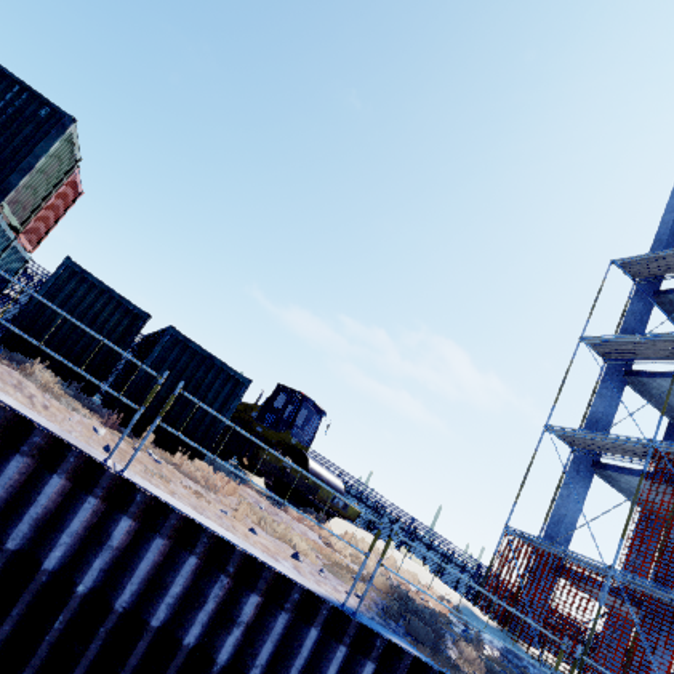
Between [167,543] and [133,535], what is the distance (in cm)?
44

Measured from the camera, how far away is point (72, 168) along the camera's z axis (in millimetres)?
12615

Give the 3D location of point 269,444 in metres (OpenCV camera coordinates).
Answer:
(-2.34, 3.40, 17.11)

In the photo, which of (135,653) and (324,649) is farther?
(324,649)

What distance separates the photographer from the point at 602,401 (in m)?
22.4

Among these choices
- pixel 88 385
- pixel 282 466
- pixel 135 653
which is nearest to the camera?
pixel 135 653

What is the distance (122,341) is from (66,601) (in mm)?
6835

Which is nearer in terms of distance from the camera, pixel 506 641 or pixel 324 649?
pixel 324 649

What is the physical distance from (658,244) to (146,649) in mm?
25841

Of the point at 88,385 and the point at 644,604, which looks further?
the point at 644,604

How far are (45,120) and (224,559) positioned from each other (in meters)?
9.91

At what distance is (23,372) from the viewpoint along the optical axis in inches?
319

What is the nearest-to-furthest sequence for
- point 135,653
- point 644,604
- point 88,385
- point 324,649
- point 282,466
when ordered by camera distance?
point 135,653 → point 324,649 → point 88,385 → point 282,466 → point 644,604

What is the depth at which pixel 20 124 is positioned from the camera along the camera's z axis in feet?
33.2

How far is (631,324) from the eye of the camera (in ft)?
76.7

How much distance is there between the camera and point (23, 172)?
33.2ft

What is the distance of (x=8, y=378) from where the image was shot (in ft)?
24.4

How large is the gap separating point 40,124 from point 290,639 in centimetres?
1107

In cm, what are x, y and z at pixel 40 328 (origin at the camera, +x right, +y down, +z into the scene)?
(-677, -19, 1091)

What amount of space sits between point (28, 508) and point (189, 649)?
268cm

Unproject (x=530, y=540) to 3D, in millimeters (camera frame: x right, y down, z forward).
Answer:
(6374, 6764, 19527)

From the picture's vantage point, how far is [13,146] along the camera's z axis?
10.1 meters

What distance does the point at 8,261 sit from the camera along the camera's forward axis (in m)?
14.1
